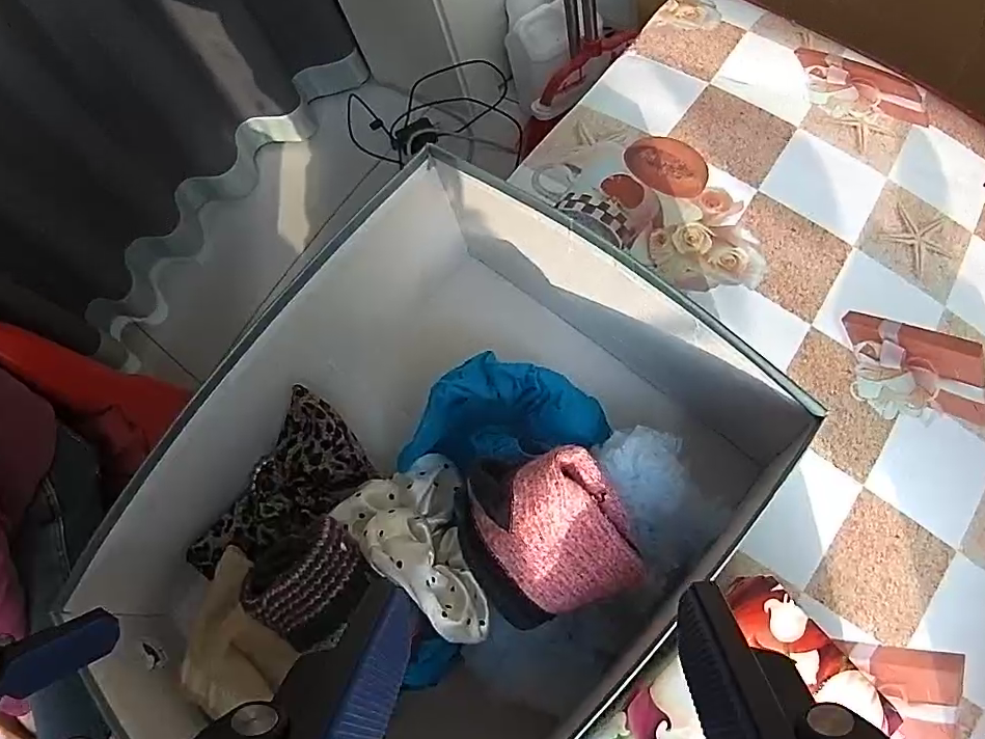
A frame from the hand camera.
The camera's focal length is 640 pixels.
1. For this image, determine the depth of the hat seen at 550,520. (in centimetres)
23.1 cm
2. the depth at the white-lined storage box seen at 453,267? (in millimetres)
346 mm
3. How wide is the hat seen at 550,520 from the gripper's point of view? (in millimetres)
54 mm
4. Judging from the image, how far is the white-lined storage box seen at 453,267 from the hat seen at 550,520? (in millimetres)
176 mm
